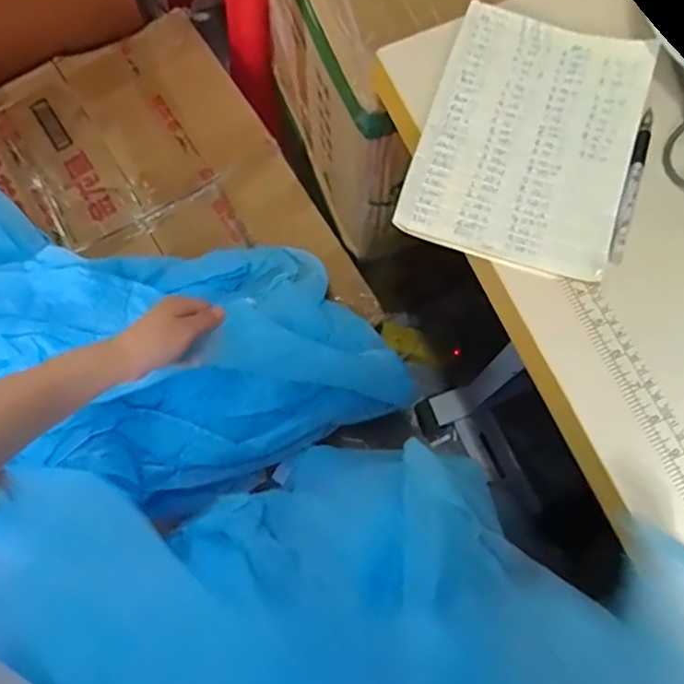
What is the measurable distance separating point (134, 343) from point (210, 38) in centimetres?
116.1

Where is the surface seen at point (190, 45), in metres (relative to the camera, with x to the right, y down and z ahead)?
(-0.258, -0.502, 0.975)

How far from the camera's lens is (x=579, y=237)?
42.3 cm

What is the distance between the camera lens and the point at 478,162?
0.442 metres

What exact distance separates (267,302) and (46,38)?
0.686m

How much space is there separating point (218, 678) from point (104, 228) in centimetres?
69.7

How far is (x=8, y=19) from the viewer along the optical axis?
937 mm

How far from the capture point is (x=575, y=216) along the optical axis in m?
0.428

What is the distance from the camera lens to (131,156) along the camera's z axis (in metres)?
0.906

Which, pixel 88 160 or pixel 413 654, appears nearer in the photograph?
pixel 413 654

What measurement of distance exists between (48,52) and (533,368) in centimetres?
106.5

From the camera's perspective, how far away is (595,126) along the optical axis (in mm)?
448

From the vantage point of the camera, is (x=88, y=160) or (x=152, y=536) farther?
(x=88, y=160)

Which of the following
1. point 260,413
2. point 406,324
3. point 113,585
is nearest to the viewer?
point 113,585

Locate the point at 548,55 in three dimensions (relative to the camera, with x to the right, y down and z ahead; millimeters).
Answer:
(167, -230, 468)

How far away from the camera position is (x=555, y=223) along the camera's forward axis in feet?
1.402

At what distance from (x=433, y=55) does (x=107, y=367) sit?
0.393m

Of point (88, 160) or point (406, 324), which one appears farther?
point (406, 324)

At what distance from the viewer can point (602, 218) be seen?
0.425 m

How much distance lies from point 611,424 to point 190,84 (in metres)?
0.859

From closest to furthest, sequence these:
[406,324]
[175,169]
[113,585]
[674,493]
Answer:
[674,493], [113,585], [175,169], [406,324]

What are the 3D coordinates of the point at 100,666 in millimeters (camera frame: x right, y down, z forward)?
(-173, 232, 395)

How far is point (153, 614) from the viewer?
0.419 m
